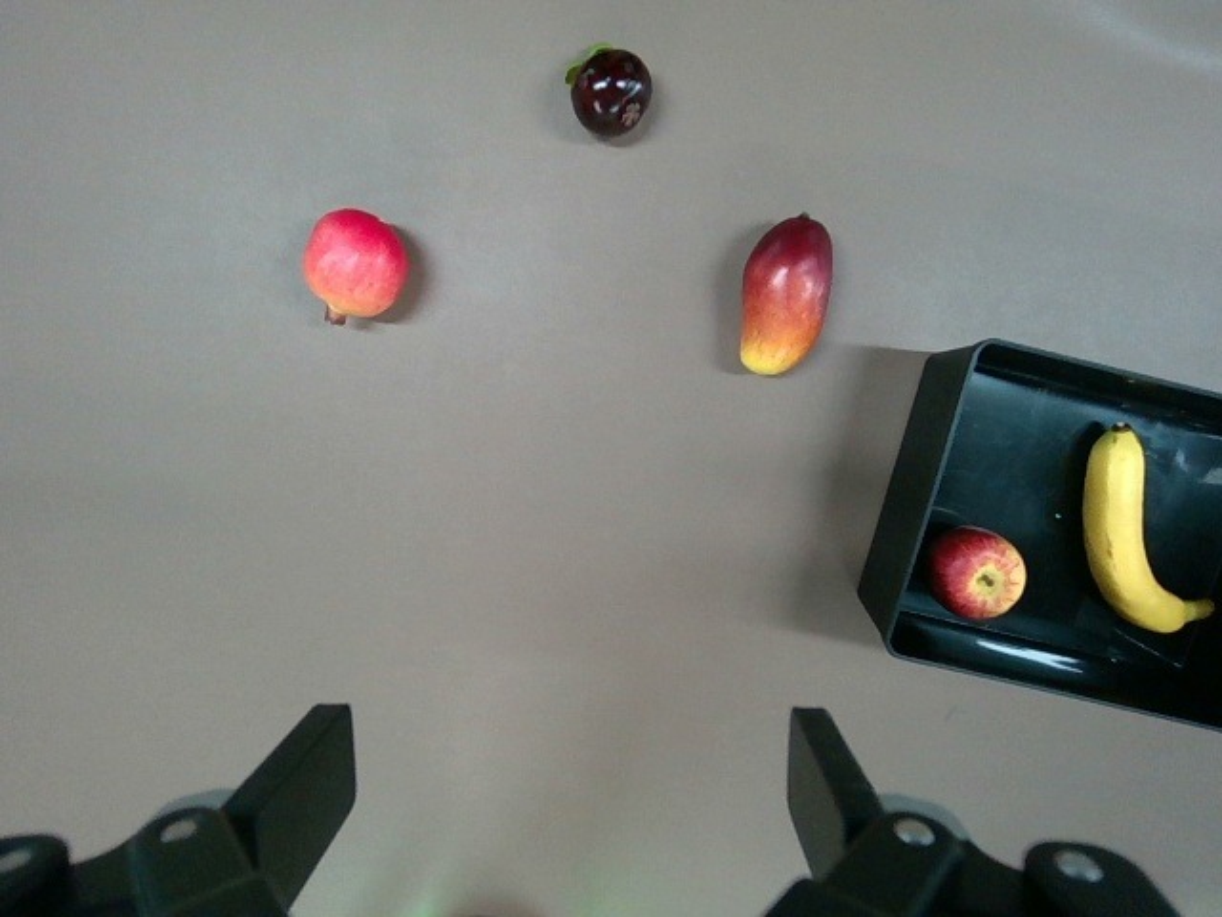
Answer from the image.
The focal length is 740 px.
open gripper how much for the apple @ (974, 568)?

~7 centimeters

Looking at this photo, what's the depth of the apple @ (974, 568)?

~57 centimeters

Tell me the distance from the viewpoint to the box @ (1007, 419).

~62 centimeters

